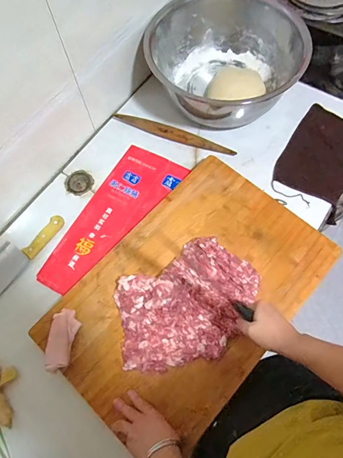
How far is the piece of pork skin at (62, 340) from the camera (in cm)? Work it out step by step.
Opposite edges: (70, 309), (54, 372)
Real size ~ 12.4 cm
Size in pixels = sqrt((70 - 54)**2 + (372 - 309)**2) = 65 px
Focal length ~ 330 px
Distance from the camera = focal length * real size / size in pixels = 330 * 12.4 / 65 = 63.0 cm
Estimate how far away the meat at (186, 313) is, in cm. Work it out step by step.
Opposite edges: (113, 296), (256, 296)
Real size ~ 28.2 cm
Size in pixels = 256 - 113 = 143 px
Distance from the camera = focal length * real size / size in pixels = 330 * 28.2 / 143 = 65.1 cm
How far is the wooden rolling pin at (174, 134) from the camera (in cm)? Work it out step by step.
Opposite edges: (112, 115), (237, 154)
Real size ~ 33.6 cm
Size in pixels = sqrt((237 - 112)**2 + (154 - 115)**2) = 131 px
Distance from the camera = focal length * real size / size in pixels = 330 * 33.6 / 131 = 84.6 cm
